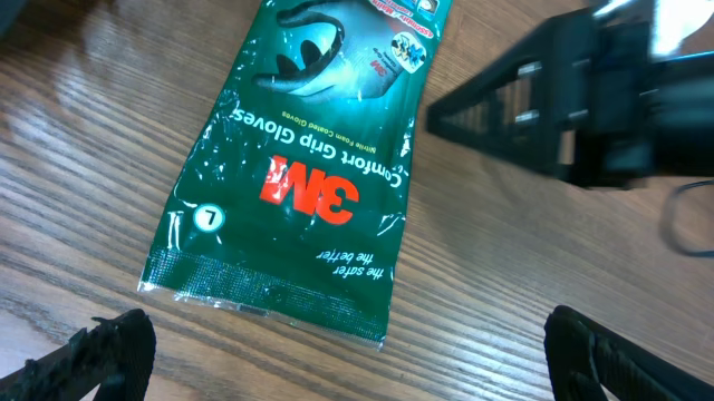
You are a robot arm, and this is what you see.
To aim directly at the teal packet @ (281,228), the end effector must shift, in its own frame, down.
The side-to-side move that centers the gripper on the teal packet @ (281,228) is 4.3 cm left.
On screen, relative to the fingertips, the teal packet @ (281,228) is higher.
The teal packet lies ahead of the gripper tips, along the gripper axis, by 11.0 cm.
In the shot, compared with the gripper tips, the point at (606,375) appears lower.
